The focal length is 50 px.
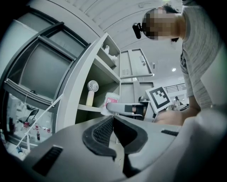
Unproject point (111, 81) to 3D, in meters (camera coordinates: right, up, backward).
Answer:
(-0.015, 0.080, -0.469)

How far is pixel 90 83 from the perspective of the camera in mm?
251

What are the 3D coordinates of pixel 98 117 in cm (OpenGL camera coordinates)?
(-13.4, -23.1, -42.7)

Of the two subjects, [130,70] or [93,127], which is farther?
[130,70]

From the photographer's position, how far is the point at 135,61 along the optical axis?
461mm

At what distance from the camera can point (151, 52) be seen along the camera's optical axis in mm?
1391

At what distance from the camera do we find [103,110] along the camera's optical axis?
0.548ft

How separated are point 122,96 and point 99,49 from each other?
416mm

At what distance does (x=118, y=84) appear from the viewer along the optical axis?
0.431 m

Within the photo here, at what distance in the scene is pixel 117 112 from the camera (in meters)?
0.145

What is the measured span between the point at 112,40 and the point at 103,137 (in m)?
0.737

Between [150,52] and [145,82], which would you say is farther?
[150,52]

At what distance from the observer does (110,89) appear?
469 mm

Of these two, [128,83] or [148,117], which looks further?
[128,83]

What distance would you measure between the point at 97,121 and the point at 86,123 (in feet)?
0.059

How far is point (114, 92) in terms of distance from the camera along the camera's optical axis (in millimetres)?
425

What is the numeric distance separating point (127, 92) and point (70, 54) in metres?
1.095

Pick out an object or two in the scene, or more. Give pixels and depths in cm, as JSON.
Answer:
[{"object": "jar", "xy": [113, 96], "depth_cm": 17.8}]
